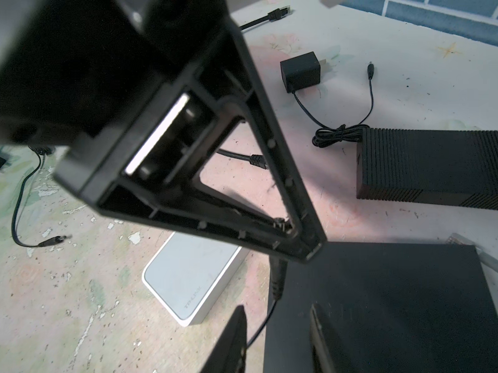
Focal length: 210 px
In this photo, is the gripper on the right or the left side of the flat black switch at pixel (391, 307)?
left
Along the horizontal axis of the image, is the white box at pixel (193, 283) left or right of the flat black switch at pixel (391, 307)?
left
